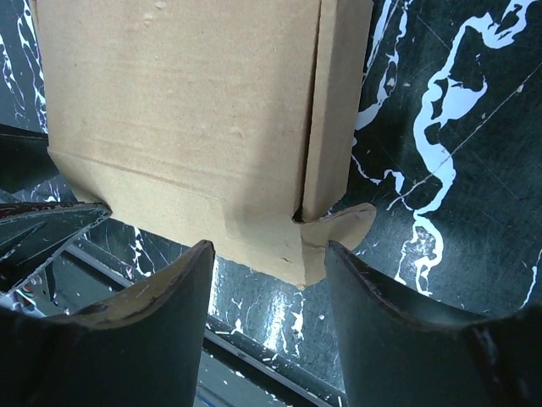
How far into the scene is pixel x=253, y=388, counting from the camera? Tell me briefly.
The estimated depth of pixel x=253, y=388 from the camera is 27.9 centimetres.

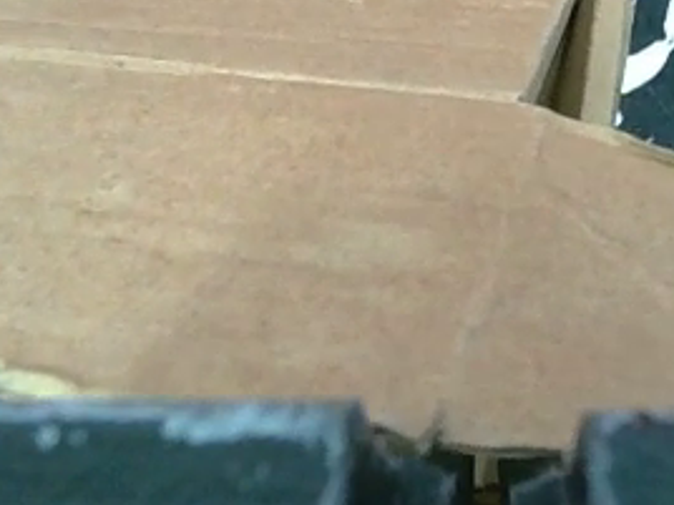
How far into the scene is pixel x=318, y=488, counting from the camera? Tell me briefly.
The estimated depth of pixel x=318, y=488 from the camera is 3.6 centimetres.

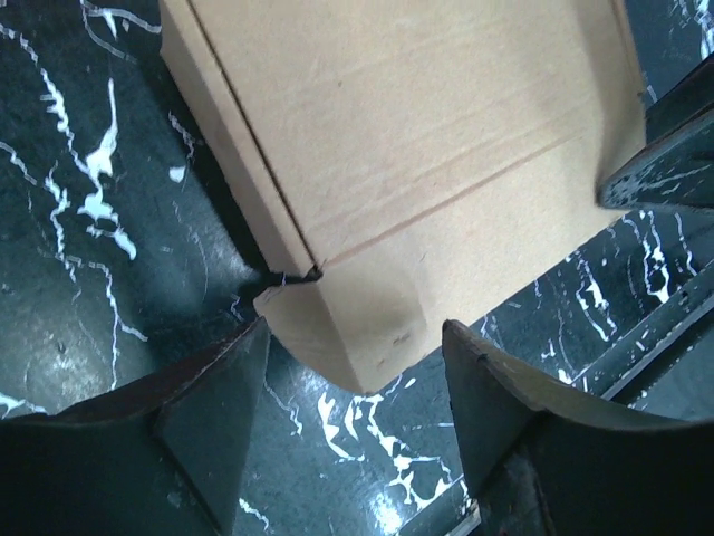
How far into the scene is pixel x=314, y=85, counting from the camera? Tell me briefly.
The estimated depth of pixel x=314, y=85 from the camera is 13.4 centimetres.

